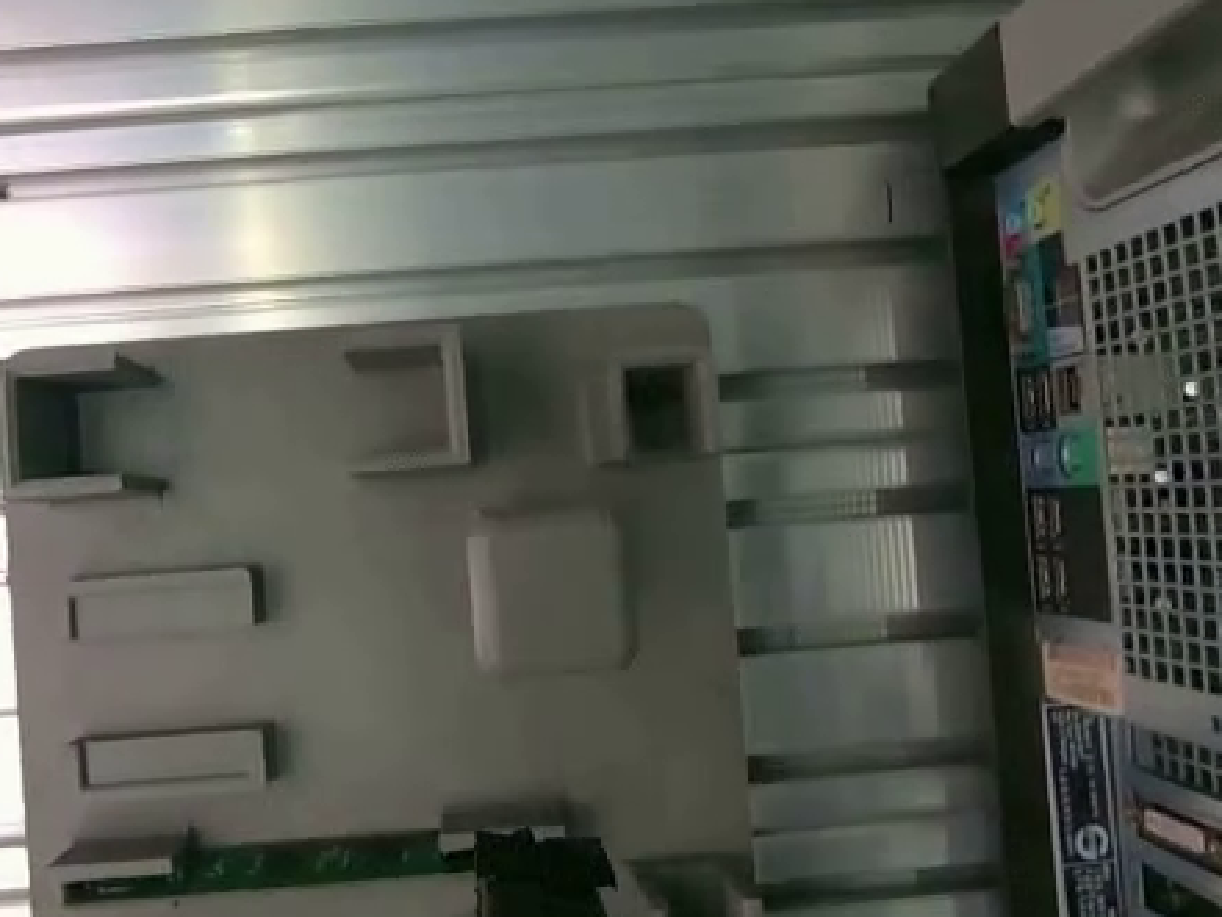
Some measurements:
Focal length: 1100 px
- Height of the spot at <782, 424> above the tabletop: 0.0 inches
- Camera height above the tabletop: 13.4 inches
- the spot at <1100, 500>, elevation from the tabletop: 2.1 inches
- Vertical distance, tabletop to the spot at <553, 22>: 0.0 inches
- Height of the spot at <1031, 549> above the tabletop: 0.7 inches
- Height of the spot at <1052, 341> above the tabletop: 1.6 inches
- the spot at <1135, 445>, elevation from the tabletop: 2.8 inches
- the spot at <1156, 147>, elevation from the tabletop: 3.6 inches
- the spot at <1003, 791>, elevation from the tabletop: 0.7 inches
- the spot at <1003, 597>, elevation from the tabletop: 0.7 inches
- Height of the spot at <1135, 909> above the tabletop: 1.2 inches
